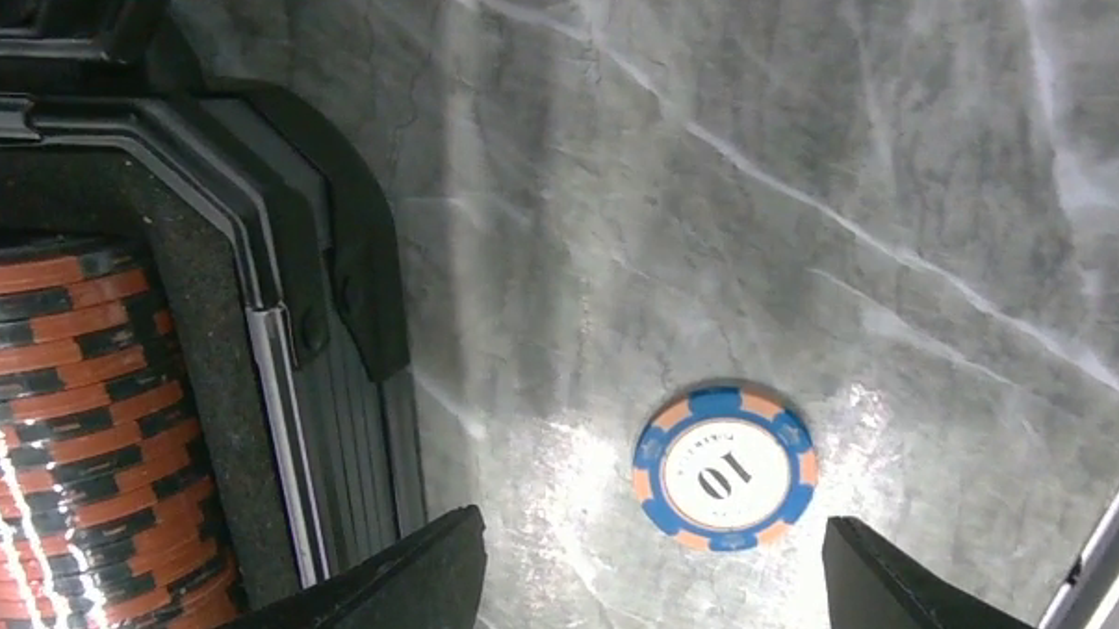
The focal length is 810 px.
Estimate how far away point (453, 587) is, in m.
0.13
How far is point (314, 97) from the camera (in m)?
0.14
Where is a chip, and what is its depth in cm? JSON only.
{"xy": [722, 451], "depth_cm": 17.4}
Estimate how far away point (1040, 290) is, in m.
0.16
